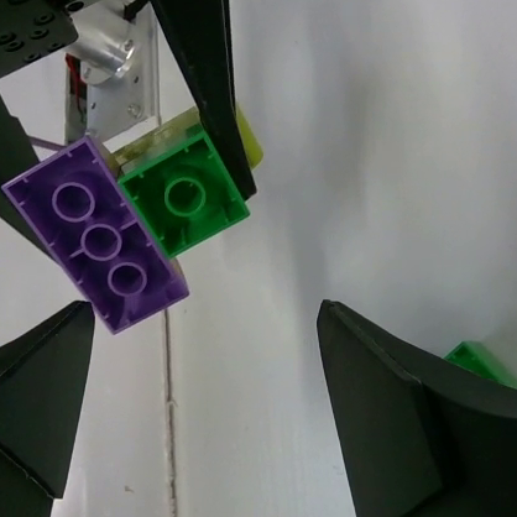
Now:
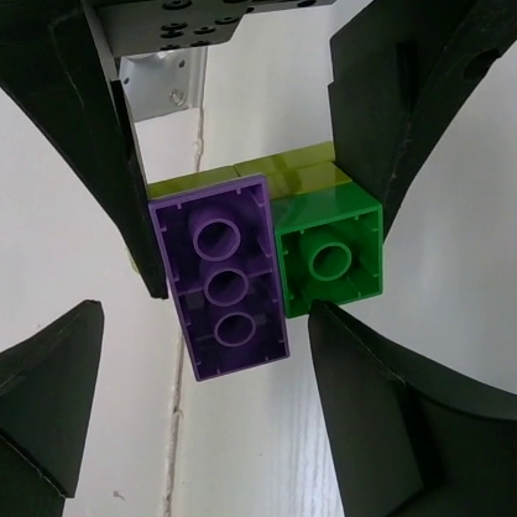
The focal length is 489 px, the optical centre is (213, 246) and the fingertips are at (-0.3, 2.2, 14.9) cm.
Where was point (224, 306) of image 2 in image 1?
[107, 260]
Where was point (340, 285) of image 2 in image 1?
[214, 220]
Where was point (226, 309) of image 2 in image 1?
[112, 263]
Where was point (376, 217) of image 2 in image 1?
[206, 144]
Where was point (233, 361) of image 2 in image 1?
[139, 309]
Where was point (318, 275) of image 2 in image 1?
[178, 212]
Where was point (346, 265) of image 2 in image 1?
[202, 197]
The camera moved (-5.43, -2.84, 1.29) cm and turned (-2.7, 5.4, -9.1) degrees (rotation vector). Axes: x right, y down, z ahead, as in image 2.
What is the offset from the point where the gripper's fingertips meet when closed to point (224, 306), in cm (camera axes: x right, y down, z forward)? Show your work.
In image 1: (107, 260)
Lens distortion: small
Without the rotation = (107, 260) rotated by (2.7, -5.4, 9.1) degrees = (59, 216)
Disparity in x = 59 − 224 = -165 px
Pixels from centre = 59 − 213 = -154 px
Depth = (focal length × move right − pixels from centre × move ahead) / disparity = (489 × (-5.43) − (-154) × 1.29) / (-165) = (-2655.27 − (-198.66)) / (-165) = -2456.61 / (-165) = 14.9 cm
Right of the camera = (x − centre x) × depth / focal length = (224 − 213) × 14.9 / 489 = 0.3 cm
Down from the camera = (y − centre y) × depth / focal length = (306 − 246) × 14.9 / 489 = 1.8 cm
From the fingertips = (right, down, depth) − fingertips = (0.3, 1.8, 14.9) − (-0.3, 2.2, 14.9) = (0.6, -0.4, 0.0) cm
Is that point where the fingertips would close? yes
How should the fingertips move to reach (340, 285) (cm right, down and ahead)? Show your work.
In image 1: (214, 220)
Lens distortion: small
Without the rotation = (214, 220) rotated by (2.7, -5.4, 9.1) degrees = (174, 194)
Disparity in x = 174 − 340 = -166 px
Pixels from centre = 174 − 213 = -39 px
Depth = (focal length × move right − pixels from centre × move ahead) / disparity = (489 × (-5.43) − (-39) × 1.29) / (-166) = (-2655.27 − (-50.31)) / (-166) = -2604.96 / (-166) = 15.7 cm
Right of the camera = (x − centre x) × depth / focal length = (340 − 213) × 15.7 / 489 = 4.1 cm
Down from the camera = (y − centre y) × depth / focal length = (285 − 246) × 15.7 / 489 = 1.3 cm
From the fingertips = (right, down, depth) − fingertips = (4.1, 1.3, 15.7) − (-0.3, 2.2, 14.9) = (4.4, -0.9, 0.8) cm
Is that point where the fingertips would close? maybe
